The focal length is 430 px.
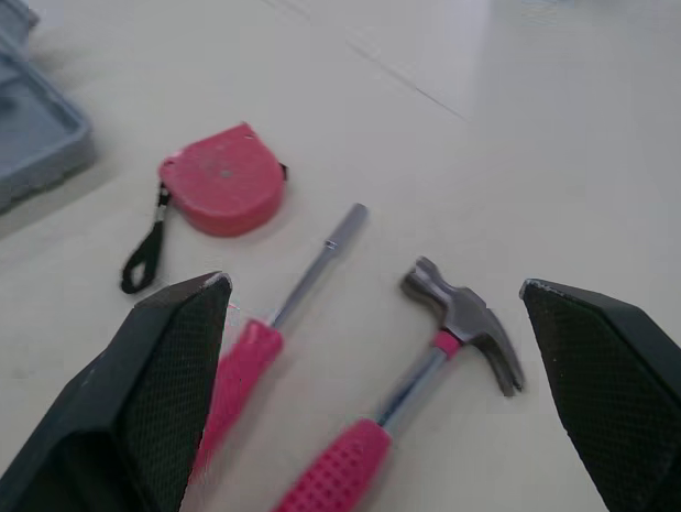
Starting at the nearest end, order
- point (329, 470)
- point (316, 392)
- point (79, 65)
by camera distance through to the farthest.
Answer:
point (329, 470) → point (316, 392) → point (79, 65)

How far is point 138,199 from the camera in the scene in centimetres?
22.2

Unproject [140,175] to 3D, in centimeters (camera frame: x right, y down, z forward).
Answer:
(-10.7, -4.3, 22.9)

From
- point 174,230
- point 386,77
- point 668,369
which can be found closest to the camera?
point 668,369

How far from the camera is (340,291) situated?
21.1 cm

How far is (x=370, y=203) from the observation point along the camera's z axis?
24.3 centimetres

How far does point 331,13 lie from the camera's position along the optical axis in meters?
0.34

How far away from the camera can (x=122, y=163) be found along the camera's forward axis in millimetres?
231

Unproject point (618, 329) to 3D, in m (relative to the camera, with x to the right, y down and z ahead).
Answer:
(0.045, 0.012, 0.068)

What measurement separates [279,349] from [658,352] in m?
0.14

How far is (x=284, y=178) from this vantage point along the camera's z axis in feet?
0.78

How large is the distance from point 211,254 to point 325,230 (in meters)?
0.06

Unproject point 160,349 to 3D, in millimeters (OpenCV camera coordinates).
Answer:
(-27, 14, 64)

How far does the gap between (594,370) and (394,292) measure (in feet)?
0.47

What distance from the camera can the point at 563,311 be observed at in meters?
0.08

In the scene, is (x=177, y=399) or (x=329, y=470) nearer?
(x=177, y=399)

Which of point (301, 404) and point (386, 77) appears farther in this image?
point (386, 77)

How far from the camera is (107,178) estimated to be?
0.23 m

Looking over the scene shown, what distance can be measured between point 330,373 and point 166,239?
0.10 meters

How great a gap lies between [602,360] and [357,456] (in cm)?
11.5

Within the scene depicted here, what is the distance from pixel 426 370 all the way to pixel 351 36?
26.3 cm

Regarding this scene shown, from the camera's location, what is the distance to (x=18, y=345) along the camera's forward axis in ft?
0.58

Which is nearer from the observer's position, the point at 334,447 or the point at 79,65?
the point at 334,447
